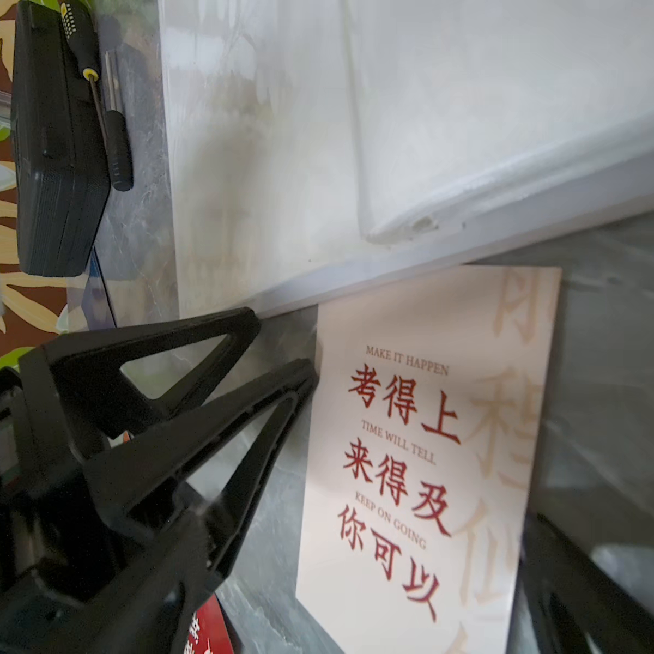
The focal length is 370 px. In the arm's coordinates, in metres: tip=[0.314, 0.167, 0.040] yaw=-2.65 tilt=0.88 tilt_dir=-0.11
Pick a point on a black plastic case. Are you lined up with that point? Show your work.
Black plastic case: at (59, 148)
Going straight down, the gripper lands at: (434, 493)
Gap right in the picture ~ -0.399 m
Gap up in the picture ~ 0.207 m
Picture right, in the arm's axes = (cos(yaw), sin(yaw)) = (cos(-2.65), sin(-2.65)) = (-0.882, -0.472)
Picture up, in the arm's axes = (-sin(yaw), cos(yaw)) = (0.472, -0.882)
Move = gap right * picture right + gap up * picture up = -0.399 * (-0.882, -0.472) + 0.207 * (0.472, -0.882) = (0.450, 0.006) m
New position = tip + move = (0.314, 0.167) + (0.450, 0.006) = (0.764, 0.173) m
Distance to move = sqrt(0.450**2 + 0.006**2) = 0.450 m
Lined up (within 0.02 m)? 0.450 >= 0.02, so no
